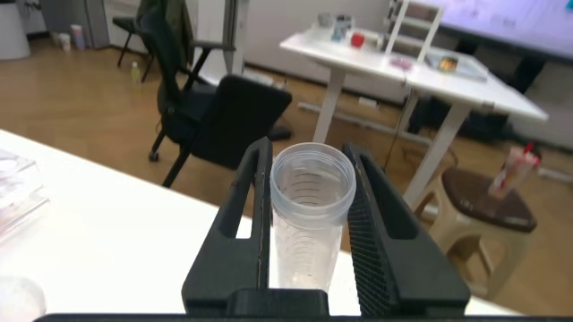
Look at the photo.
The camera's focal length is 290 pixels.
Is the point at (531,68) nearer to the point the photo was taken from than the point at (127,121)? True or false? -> False.
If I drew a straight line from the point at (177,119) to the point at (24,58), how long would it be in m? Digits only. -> 2.39
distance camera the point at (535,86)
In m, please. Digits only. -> 2.56
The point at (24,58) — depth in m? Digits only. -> 2.40
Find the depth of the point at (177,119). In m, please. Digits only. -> 1.00
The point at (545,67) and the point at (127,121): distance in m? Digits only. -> 3.36
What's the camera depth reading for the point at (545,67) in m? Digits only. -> 2.46
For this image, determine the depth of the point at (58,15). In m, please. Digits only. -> 2.68
